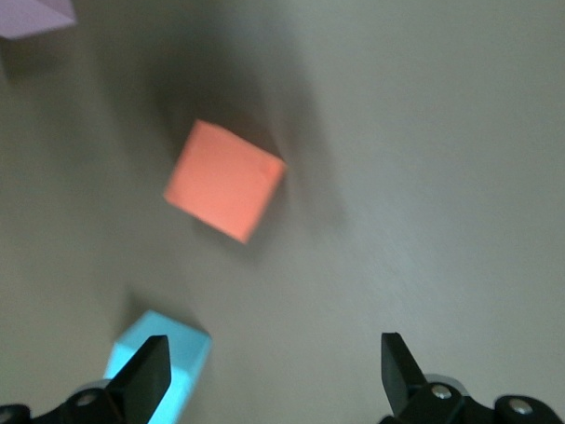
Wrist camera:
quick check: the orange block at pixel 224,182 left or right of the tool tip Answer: Left.
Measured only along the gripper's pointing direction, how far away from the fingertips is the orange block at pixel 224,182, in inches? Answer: Roughly 3.6 in.
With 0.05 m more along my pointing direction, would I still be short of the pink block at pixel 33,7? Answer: Yes.
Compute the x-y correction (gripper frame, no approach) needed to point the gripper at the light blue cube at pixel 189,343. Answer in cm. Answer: Left by 8.1 cm / down by 7.1 cm.
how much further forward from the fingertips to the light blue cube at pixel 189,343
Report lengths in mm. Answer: Roughly 132 mm.
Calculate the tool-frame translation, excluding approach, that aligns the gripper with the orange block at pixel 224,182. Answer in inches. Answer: Left by 1.6 in / up by 2.6 in.
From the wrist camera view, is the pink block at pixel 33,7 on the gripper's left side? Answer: Yes.
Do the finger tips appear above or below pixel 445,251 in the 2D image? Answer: Below.
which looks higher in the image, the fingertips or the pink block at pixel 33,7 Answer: The pink block at pixel 33,7.
